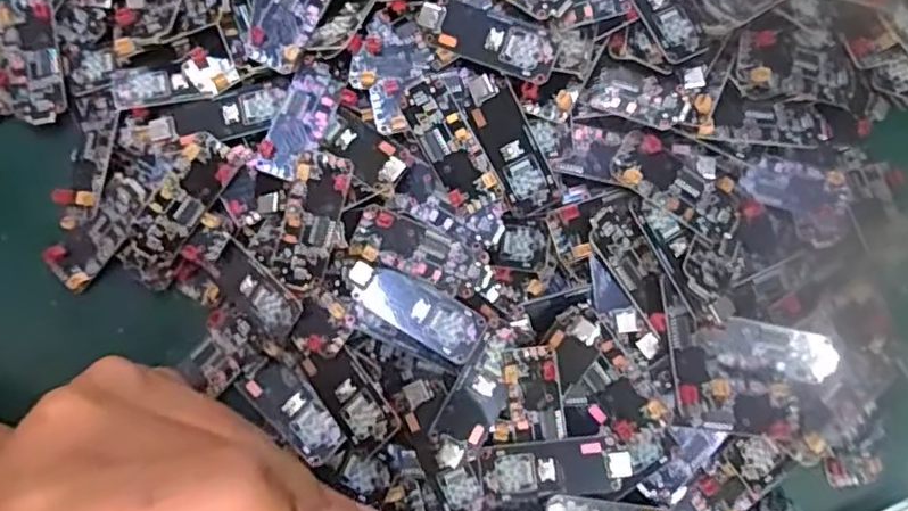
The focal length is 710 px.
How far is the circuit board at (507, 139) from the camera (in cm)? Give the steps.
Endpoints: (485, 96), (541, 208)
True size ~ 4.5 cm
Size in pixels = sqrt((541 - 485)**2 + (208 - 96)**2) = 125 px
Distance = focal length * true size / size in pixels = 710 * 4.5 / 125 = 25.6 cm
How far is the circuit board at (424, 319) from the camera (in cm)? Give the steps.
Endpoints: (347, 272), (478, 345)
True size ~ 5.4 cm
Size in pixels = sqrt((478 - 347)**2 + (345 - 272)**2) = 150 px
Distance = focal length * true size / size in pixels = 710 * 5.4 / 150 = 25.6 cm
